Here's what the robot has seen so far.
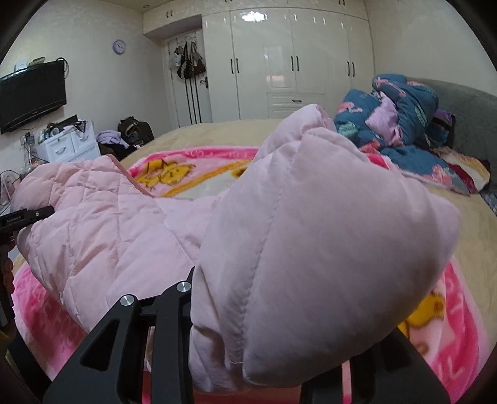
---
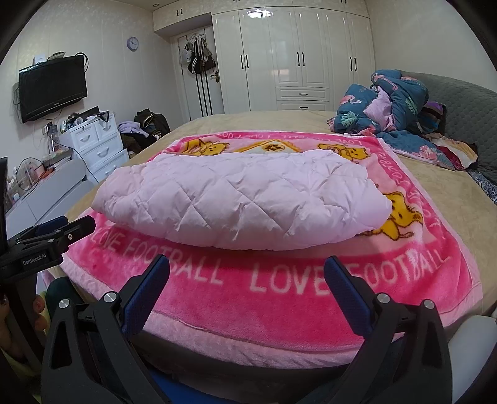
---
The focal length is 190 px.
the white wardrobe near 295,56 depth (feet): 6.6
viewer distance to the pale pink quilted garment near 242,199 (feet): 0.9
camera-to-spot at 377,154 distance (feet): 2.0
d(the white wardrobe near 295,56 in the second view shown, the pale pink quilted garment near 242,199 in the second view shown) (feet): 9.2
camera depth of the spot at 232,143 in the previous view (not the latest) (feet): 3.1
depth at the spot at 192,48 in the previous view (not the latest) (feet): 7.4
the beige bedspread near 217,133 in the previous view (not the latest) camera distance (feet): 3.9
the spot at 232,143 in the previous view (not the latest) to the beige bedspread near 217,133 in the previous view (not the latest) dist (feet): 1.0
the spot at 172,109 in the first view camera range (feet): 9.9
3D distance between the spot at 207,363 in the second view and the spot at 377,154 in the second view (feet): 2.7
